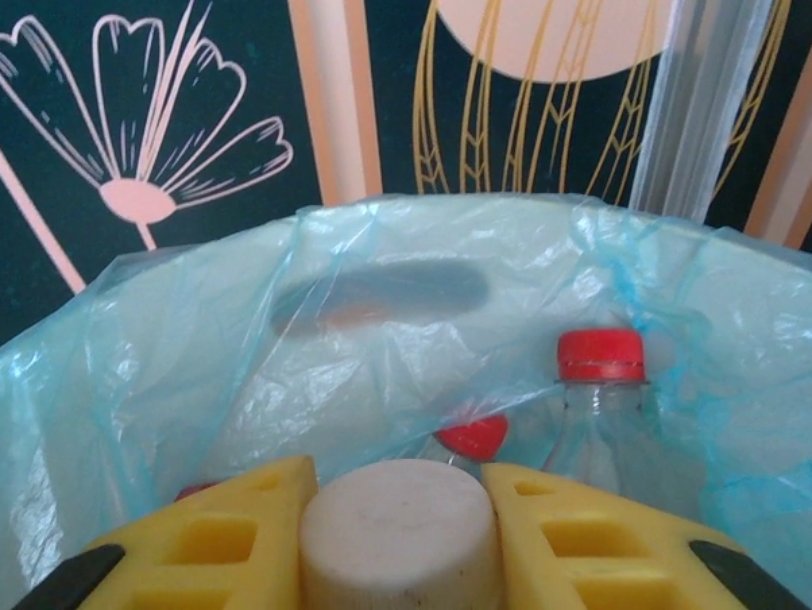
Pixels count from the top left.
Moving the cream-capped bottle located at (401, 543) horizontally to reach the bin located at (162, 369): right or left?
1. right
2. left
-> 2
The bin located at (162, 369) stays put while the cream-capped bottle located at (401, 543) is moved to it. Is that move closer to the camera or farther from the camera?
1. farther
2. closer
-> 1
